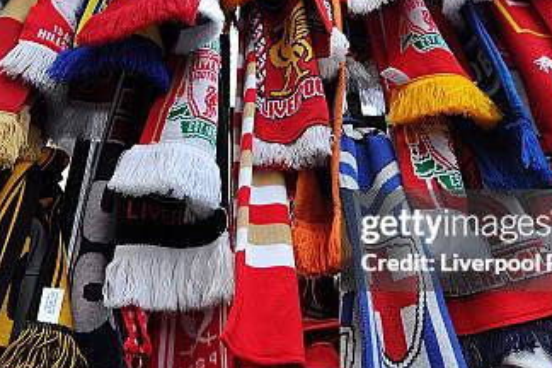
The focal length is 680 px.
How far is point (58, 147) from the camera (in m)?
1.077
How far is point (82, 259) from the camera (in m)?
0.960
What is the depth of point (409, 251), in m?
0.930
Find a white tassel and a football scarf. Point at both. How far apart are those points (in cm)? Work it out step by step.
White tassel: at (169, 276), depth ≈ 89.5 cm
Football scarf: at (263, 254), depth ≈ 91.3 cm
Gap in the image plane ≈ 12.6 cm
Depth gap = 91.3 − 89.5 = 1.8 cm
Total distance = √(gap in the image plane² + depth gap²) = √(12.6² + 1.8²) = 12.7 cm
